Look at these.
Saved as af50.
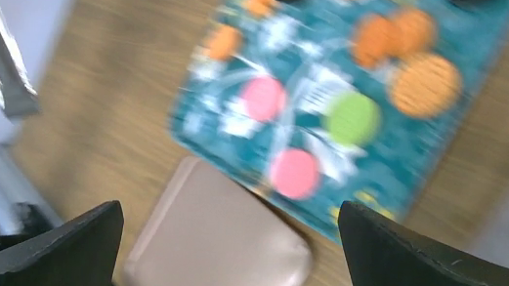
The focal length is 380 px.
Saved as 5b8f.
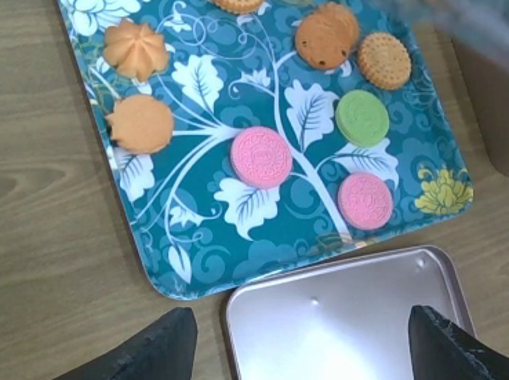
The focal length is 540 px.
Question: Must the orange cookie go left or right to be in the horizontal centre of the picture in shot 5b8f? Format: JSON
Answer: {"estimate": "right"}

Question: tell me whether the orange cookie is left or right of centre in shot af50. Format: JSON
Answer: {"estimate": "right"}

